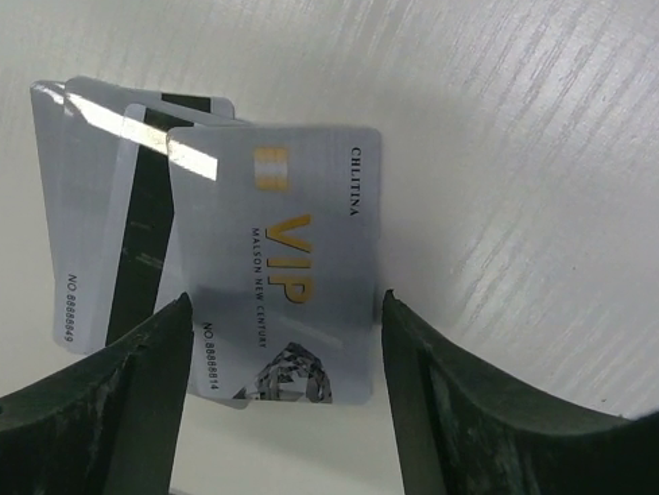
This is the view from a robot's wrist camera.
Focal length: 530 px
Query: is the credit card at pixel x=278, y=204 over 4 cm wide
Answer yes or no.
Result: yes
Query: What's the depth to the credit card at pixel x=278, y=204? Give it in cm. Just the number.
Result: 14.1
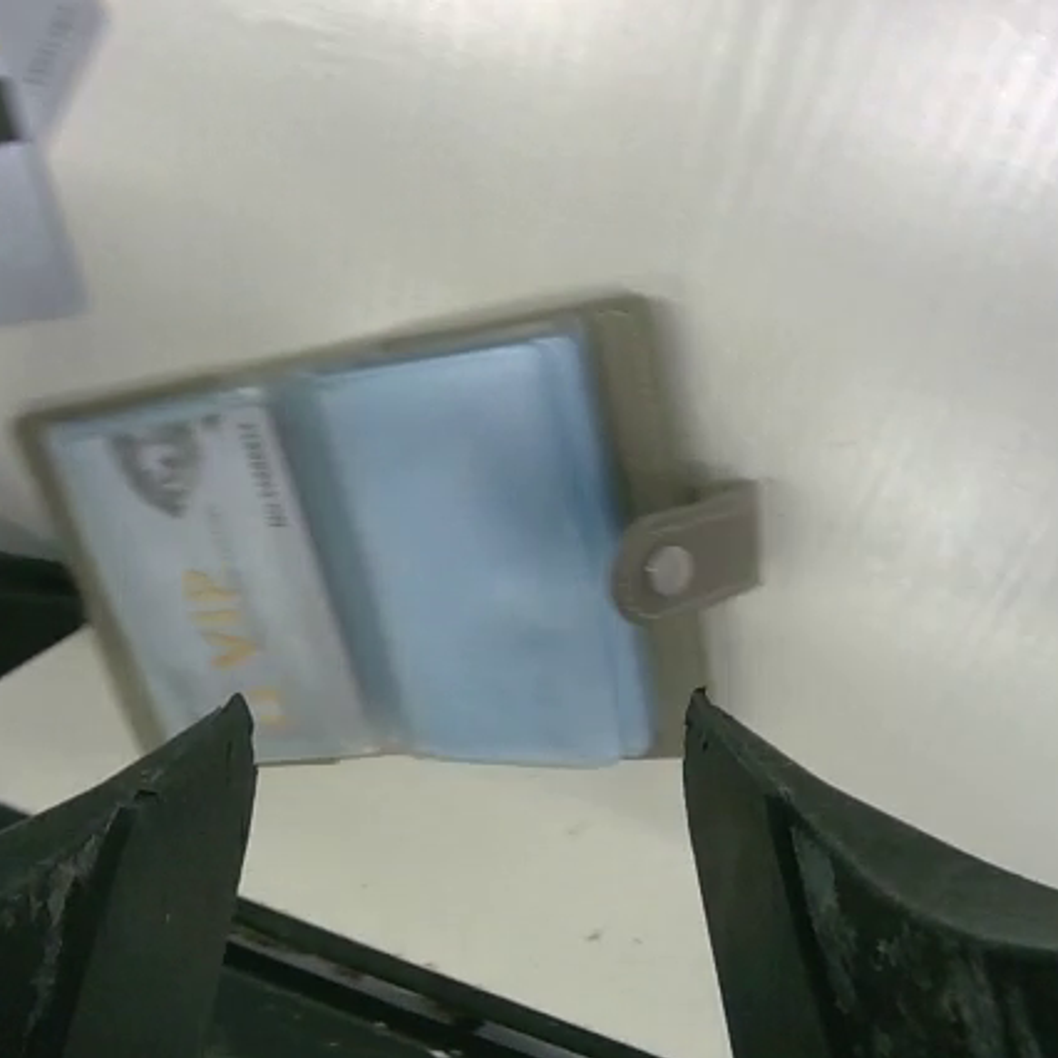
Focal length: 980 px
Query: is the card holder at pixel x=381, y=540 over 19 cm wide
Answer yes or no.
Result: no
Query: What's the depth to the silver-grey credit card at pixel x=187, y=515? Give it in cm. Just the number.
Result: 22.8
